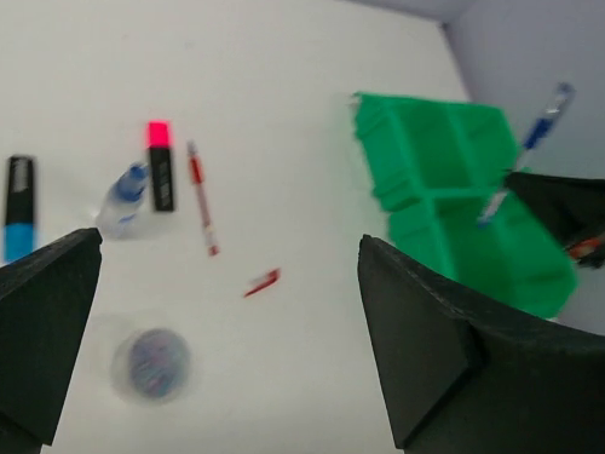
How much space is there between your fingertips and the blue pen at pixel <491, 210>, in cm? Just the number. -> 39.6
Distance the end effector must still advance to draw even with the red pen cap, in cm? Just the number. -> 30.4
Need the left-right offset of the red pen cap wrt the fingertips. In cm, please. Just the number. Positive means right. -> -9.4
